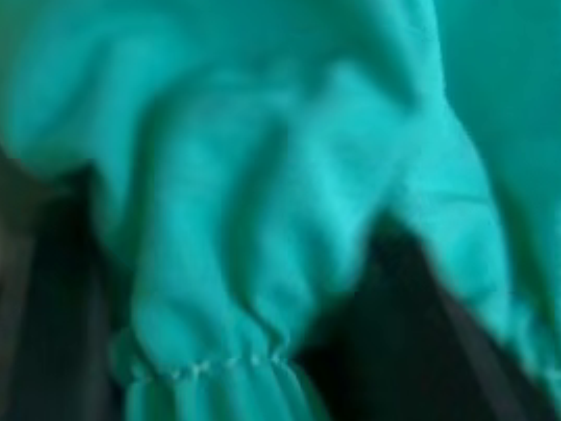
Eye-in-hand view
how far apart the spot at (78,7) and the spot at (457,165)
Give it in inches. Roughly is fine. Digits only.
2
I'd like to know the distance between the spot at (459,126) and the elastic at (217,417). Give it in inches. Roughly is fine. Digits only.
2
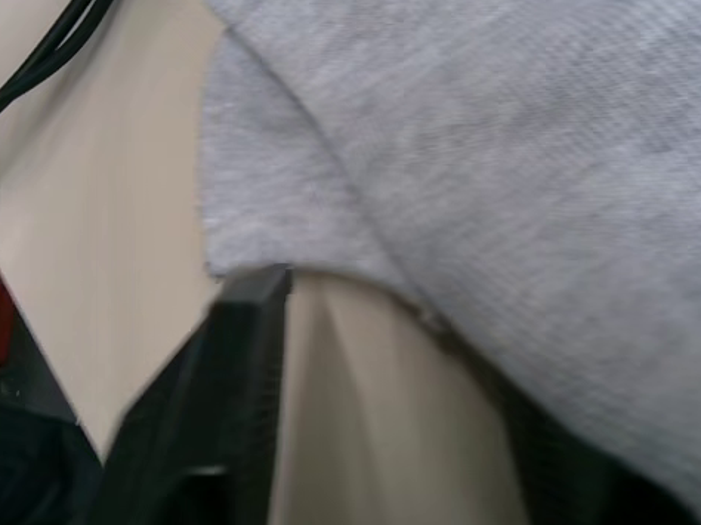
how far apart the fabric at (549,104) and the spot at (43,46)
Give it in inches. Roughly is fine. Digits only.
7
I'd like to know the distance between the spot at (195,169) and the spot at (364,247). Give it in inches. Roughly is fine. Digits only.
3
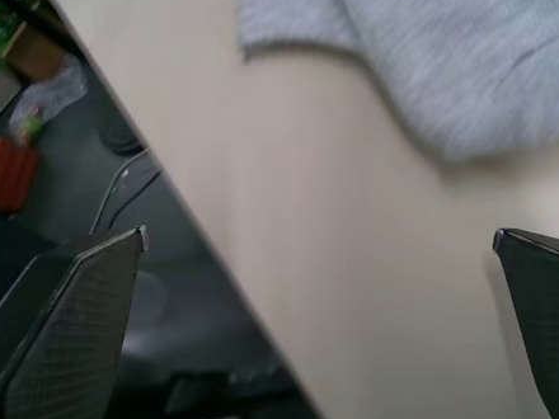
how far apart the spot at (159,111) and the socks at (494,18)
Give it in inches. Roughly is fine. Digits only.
5
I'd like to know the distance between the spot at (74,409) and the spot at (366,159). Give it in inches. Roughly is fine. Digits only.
4
